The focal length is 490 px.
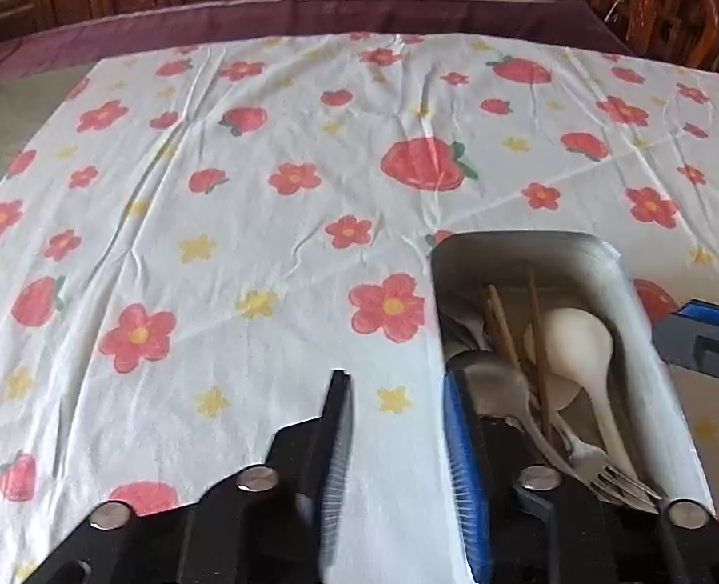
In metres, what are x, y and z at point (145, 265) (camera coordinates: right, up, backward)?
(-0.162, 0.018, -0.347)

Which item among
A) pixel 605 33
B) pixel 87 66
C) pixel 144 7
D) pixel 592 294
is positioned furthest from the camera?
pixel 144 7

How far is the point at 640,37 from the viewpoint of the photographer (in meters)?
0.856

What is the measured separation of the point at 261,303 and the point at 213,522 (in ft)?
0.842

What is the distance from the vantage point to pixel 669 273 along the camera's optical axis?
332mm

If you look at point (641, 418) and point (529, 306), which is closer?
point (641, 418)

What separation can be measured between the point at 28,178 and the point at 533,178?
0.510m

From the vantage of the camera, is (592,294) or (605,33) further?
(605,33)

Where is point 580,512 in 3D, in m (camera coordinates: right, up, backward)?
(0.036, -0.037, -0.070)

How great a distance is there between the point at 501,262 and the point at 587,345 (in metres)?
0.076

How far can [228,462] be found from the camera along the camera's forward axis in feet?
0.835

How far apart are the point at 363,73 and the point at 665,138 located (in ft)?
1.179

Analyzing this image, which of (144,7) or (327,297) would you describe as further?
(144,7)

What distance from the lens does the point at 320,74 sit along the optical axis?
531 millimetres

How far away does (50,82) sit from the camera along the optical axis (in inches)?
22.98

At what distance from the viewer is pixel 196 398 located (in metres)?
0.279

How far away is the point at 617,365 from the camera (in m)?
0.274

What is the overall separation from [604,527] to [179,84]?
1.993 ft

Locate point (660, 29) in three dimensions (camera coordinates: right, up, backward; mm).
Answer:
(626, 550, -785)

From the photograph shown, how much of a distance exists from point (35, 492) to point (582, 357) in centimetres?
33.8

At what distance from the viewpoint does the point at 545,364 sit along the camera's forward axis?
0.901ft

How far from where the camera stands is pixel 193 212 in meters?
0.383

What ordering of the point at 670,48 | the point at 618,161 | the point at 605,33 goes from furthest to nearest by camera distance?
the point at 605,33 > the point at 670,48 > the point at 618,161
